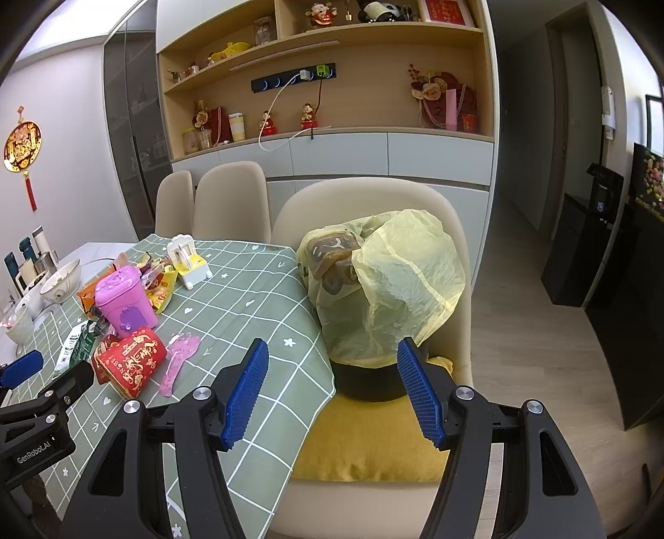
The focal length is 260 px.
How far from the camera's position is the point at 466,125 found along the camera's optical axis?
0.851 m

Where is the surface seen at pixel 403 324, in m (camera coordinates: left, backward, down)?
(-0.073, -0.254, 0.048)

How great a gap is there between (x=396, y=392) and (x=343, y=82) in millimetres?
1296

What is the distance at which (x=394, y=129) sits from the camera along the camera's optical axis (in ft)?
2.715

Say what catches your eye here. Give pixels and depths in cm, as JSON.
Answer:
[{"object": "yellow plastic bag", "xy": [390, 290], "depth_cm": 25.2}, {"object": "mustard cushion", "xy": [373, 447], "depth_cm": 36.9}]

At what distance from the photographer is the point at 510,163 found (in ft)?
8.185

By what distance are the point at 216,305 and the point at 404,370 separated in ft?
1.080

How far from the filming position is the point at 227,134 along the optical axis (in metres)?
1.283

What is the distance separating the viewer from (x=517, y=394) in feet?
2.795

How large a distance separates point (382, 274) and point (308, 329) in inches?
4.91

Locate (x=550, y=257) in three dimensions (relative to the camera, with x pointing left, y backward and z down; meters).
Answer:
(-1.552, -1.340, -0.148)

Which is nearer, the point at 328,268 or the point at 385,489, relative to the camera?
the point at 328,268

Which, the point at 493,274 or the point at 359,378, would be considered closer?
the point at 359,378

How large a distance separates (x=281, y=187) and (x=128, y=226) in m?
1.631

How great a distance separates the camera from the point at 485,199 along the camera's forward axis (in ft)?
2.799

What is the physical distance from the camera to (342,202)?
1.544 ft

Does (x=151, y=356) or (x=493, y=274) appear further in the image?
(x=493, y=274)

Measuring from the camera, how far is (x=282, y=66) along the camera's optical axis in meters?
0.993
